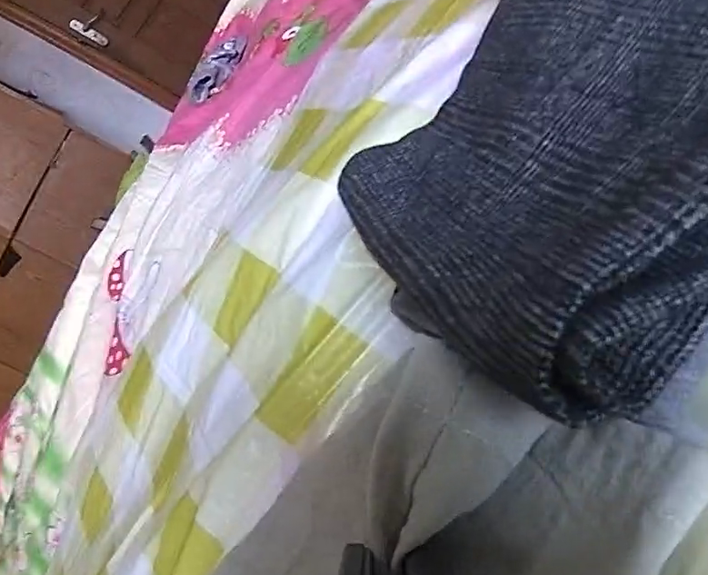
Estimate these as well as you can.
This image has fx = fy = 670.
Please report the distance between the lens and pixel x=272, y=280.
14.6 inches.

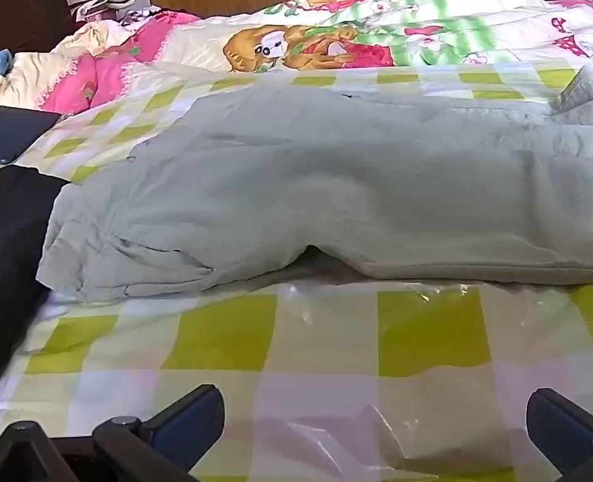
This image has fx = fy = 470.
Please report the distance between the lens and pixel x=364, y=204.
12.5 inches.

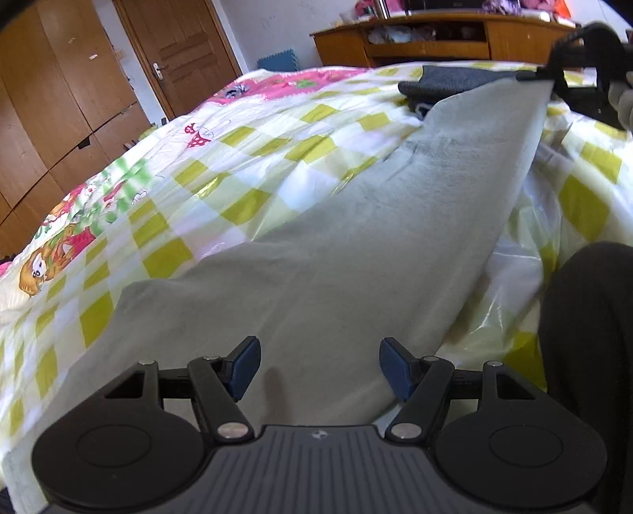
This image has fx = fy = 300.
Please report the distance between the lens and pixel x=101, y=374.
7.5 inches.

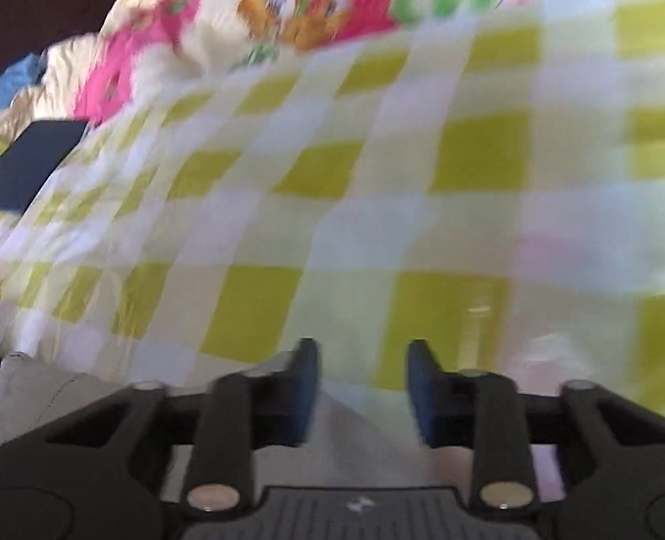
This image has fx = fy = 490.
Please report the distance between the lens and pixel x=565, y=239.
8.1 inches.

